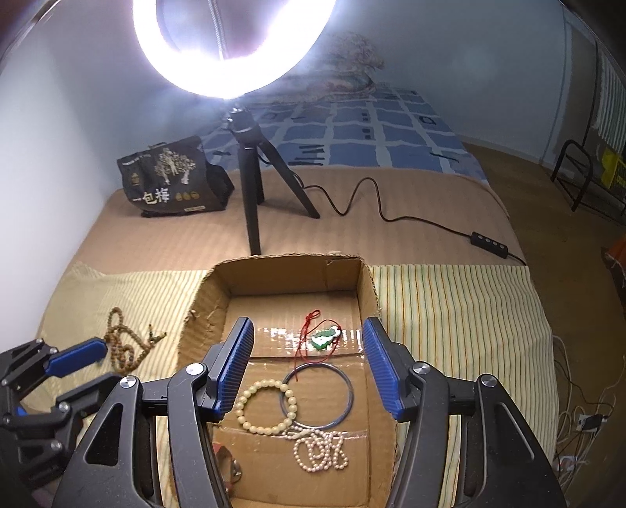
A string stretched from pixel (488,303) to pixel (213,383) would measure 12.1 inches.
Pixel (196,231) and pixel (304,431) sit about 13.7 inches from each other.
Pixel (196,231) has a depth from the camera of 15.2 inches.
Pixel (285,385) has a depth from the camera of 8.3 inches.
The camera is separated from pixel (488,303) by 9.2 inches.
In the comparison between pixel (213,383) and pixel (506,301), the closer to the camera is pixel (213,383).
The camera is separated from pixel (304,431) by 7.1 inches.
